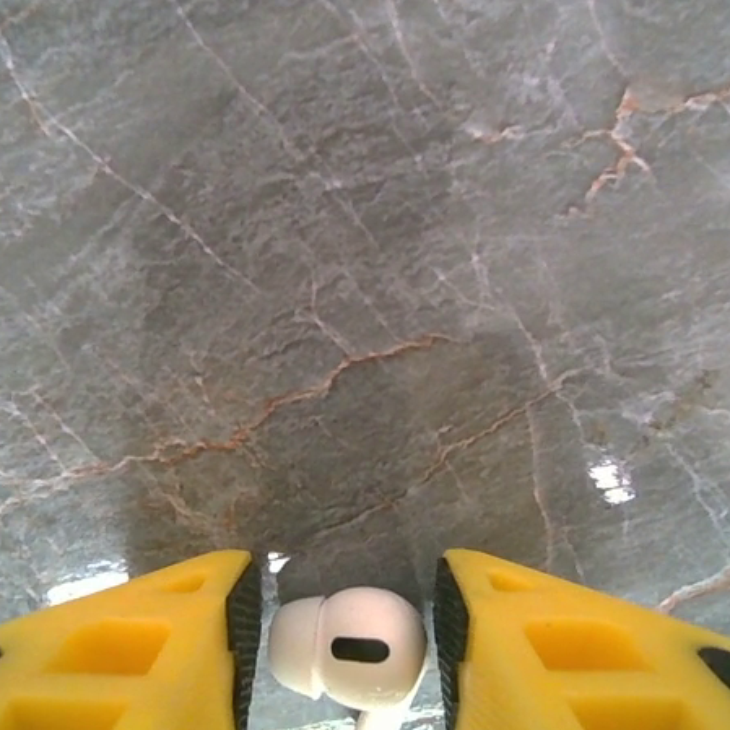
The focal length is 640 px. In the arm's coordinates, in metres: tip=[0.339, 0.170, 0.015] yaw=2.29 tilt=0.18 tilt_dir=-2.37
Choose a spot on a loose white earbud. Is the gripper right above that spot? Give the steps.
Loose white earbud: pixel (343, 649)
Spot straight below the gripper: (348, 578)
Offset right in the image ≈ 0.000 m
Offset up in the image ≈ -0.004 m
Image right, in the arm's axes = (cos(yaw), sin(yaw)) = (cos(2.29), sin(2.29)) = (-0.659, 0.752)
Image up, in the arm's axes = (-sin(yaw), cos(yaw)) = (-0.752, -0.659)
Move = offset right × image right + offset up × image up = 0.000 × (-0.659, 0.752) + (-0.004) × (-0.752, -0.659) = (0.003, 0.003) m
New position = tip + move = (0.339, 0.170) + (0.003, 0.003) = (0.342, 0.173) m
Length of the move = √(0.003² + 0.003²) = 0.004 m
Lined up (within 0.02 m)? 0.004 < 0.02, so yes
